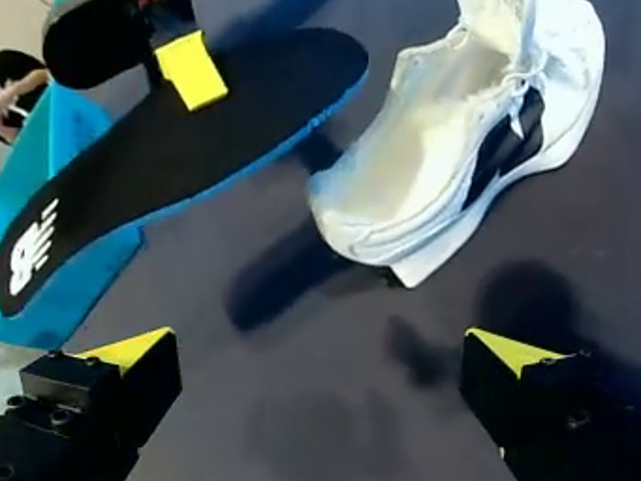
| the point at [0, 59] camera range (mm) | 1367 |
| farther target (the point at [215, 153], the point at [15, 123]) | point at [15, 123] |
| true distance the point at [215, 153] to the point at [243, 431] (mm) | 298 |
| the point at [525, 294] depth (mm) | 265 |
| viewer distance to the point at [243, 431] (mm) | 355 |
